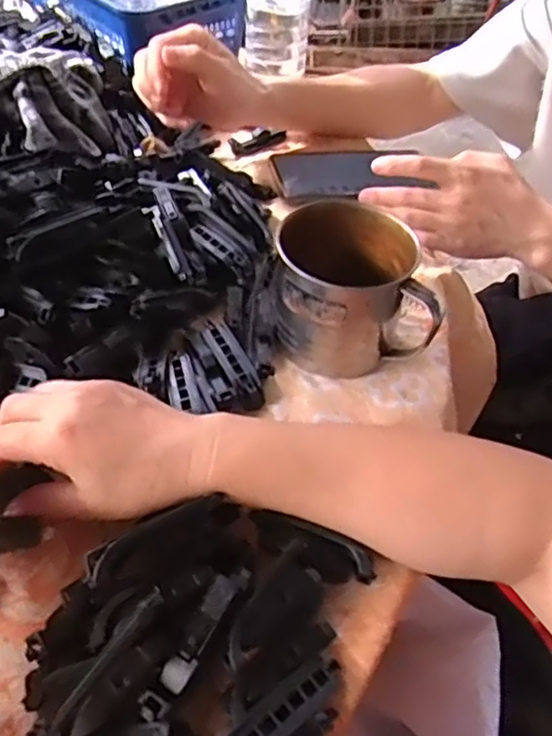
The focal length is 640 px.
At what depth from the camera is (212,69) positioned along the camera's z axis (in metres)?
0.50

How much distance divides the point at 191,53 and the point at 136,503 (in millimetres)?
346

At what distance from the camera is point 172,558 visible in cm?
32.0

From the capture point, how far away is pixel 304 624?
333 millimetres

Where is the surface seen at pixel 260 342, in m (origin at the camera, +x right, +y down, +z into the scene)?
(-0.011, -0.018, 0.450)

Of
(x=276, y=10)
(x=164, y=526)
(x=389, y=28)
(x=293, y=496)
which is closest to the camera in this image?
(x=164, y=526)

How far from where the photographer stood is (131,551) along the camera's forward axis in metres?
0.31

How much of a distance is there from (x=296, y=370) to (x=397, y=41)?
1661mm

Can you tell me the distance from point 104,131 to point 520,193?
0.37 meters

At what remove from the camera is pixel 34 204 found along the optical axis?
0.45 metres

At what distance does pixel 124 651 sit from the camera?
294 mm

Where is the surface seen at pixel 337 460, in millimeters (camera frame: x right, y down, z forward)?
(34, 50, 350)

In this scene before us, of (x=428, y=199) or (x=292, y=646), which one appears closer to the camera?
(x=292, y=646)

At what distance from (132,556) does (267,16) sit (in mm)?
520

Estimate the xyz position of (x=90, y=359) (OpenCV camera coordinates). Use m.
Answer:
(-0.119, -0.006, 0.417)

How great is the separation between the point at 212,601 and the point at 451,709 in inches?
11.73

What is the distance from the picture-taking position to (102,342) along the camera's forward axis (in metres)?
0.42

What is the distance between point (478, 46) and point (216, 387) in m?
0.44

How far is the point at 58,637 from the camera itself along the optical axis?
1.055 feet

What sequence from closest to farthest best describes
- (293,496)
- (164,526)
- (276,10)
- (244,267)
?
(164,526), (293,496), (244,267), (276,10)

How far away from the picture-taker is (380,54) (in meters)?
1.78

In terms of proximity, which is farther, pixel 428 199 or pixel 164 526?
pixel 428 199

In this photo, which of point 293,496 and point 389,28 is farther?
point 389,28
